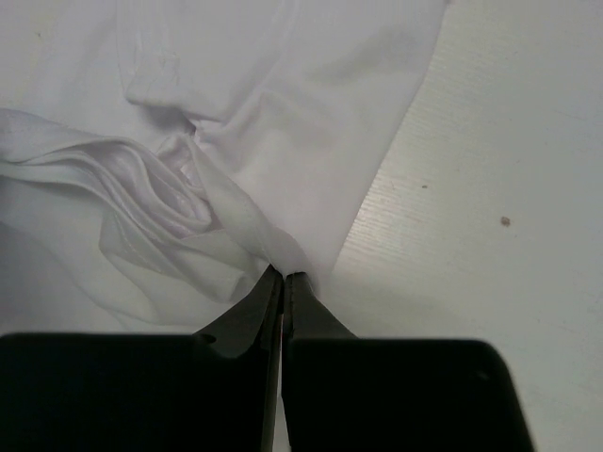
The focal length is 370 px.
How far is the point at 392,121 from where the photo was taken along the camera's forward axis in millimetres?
232

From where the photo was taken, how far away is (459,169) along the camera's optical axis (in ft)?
0.758

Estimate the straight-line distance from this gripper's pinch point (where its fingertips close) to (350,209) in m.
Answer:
0.094

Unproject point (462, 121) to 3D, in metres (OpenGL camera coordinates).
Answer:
(0.101, 0.069, -0.232)

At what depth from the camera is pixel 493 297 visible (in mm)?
229

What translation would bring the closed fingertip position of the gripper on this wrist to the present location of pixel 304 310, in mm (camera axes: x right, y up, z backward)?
(7, -4, 55)

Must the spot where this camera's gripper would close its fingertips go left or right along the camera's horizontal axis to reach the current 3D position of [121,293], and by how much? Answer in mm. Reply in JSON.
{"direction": "left", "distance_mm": 102}

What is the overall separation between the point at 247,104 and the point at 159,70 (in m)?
0.060

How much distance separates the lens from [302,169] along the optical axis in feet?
0.761

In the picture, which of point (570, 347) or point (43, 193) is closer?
point (43, 193)

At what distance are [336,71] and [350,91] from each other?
0.052ft

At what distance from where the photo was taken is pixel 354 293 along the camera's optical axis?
0.754ft

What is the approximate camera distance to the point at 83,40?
235mm

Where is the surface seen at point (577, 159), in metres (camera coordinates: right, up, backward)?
(0.174, 0.046, -0.231)

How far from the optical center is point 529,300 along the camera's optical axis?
0.229m

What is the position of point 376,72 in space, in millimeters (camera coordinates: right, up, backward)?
(47, 101, -233)

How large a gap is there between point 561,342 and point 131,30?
1.105ft

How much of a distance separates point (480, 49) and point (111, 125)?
0.240 meters

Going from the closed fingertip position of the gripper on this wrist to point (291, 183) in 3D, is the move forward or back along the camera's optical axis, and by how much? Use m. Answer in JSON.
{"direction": "forward", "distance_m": 0.082}

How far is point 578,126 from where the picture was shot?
0.231 m

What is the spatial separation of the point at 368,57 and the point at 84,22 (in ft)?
0.606

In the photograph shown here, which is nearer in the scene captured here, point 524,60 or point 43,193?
point 43,193

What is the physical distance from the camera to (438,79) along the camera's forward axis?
9.15 inches

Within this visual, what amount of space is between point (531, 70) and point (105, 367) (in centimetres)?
28.3
